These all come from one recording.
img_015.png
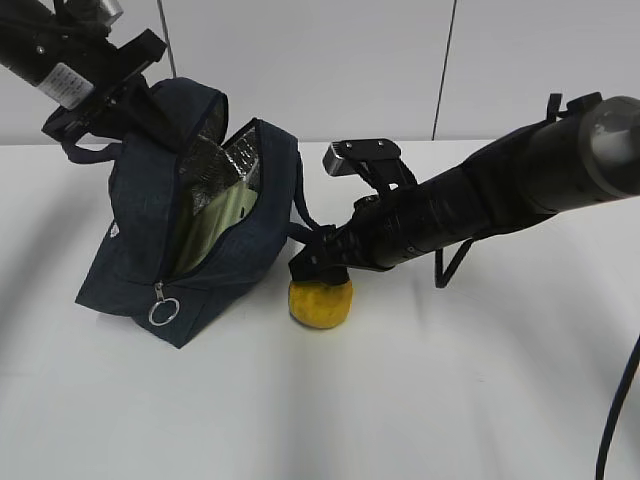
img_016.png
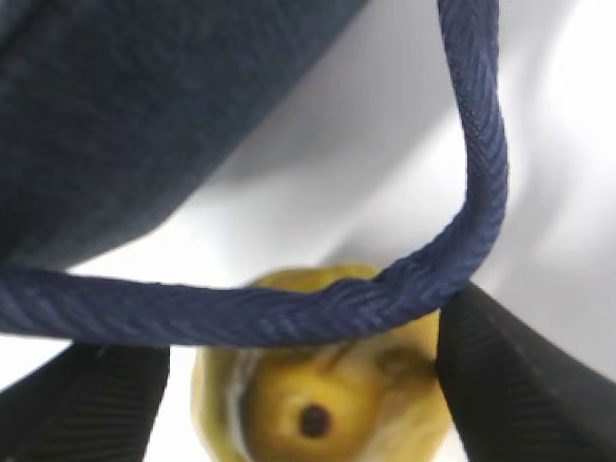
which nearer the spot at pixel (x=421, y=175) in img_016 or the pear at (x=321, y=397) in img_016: The pear at (x=321, y=397) in img_016.
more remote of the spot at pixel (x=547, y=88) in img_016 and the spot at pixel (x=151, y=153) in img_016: The spot at pixel (x=547, y=88) in img_016.
